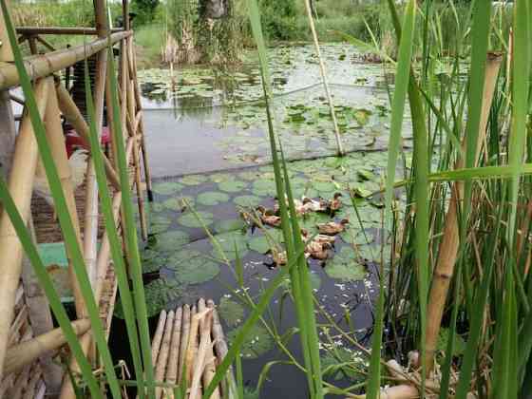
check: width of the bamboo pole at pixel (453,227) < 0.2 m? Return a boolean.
true
